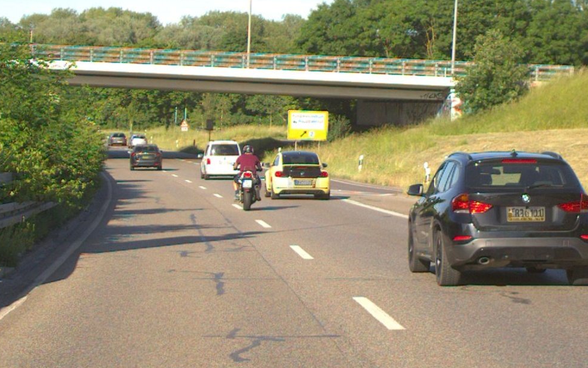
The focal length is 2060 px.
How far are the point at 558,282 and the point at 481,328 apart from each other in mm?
6419

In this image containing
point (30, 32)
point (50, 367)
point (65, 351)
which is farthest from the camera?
point (30, 32)

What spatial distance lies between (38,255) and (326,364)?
473 inches

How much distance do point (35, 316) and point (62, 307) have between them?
0.95 m

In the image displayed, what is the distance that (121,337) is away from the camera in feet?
54.7

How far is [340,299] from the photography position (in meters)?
20.8

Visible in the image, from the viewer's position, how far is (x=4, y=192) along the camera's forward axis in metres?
26.9

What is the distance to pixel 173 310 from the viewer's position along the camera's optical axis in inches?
767

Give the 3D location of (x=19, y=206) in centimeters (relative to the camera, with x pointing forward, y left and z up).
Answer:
(2676, 358, -29)

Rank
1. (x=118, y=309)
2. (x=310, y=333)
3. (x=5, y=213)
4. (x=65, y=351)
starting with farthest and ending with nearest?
(x=5, y=213)
(x=118, y=309)
(x=310, y=333)
(x=65, y=351)

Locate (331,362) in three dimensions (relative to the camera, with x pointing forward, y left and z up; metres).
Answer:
(14.77, -0.27, -1.27)

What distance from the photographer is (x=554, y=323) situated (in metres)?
18.3

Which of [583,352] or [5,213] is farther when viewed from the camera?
[5,213]

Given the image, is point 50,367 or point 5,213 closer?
point 50,367

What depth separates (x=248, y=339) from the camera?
1652cm

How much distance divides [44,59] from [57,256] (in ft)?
22.4

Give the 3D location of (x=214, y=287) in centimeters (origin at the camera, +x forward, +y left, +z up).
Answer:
(2266, 87, -113)

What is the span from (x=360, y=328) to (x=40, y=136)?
1737 centimetres

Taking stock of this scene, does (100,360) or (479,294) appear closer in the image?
(100,360)

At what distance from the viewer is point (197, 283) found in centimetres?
2332

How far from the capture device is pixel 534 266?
22.5m

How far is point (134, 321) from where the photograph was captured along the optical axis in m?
18.1

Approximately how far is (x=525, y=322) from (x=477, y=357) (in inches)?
127
